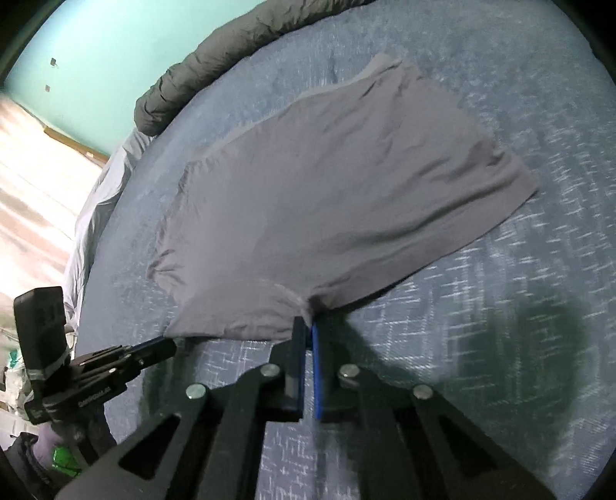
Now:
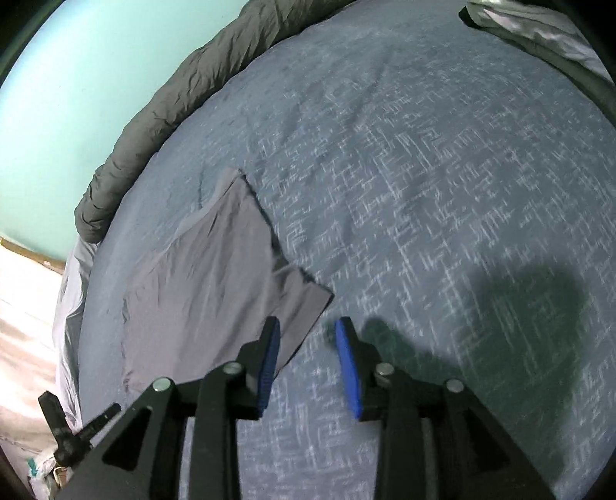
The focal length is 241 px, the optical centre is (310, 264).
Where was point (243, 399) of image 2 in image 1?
on the gripper
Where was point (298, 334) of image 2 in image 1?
[509, 209]
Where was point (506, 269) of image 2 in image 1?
out of view
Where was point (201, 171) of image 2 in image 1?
[331, 60]
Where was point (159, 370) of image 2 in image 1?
[223, 246]
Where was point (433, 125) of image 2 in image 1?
out of view
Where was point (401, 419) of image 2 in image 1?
on the gripper
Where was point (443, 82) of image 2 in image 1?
out of view
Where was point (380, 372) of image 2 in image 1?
on the gripper
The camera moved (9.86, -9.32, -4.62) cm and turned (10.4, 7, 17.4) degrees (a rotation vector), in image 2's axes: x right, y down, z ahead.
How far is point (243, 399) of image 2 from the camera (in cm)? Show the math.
In image 1: it moves with the camera, so can't triangulate
Depth by eye ≈ 6.9 cm
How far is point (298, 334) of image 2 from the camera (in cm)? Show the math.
In image 1: (509, 209)
Lens distortion: too large to triangulate
Depth by eye ≈ 16.7 cm
